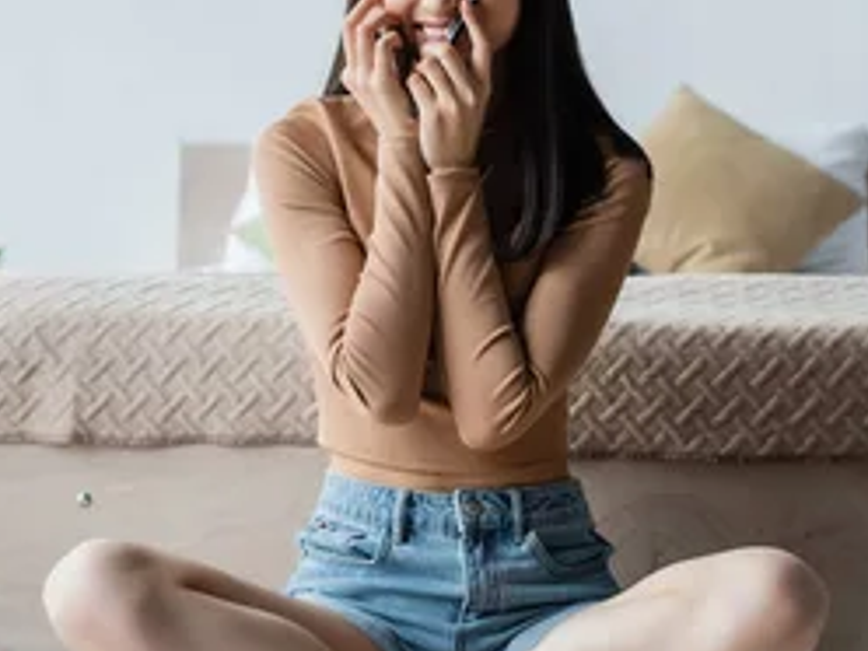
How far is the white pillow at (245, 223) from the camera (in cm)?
409.4
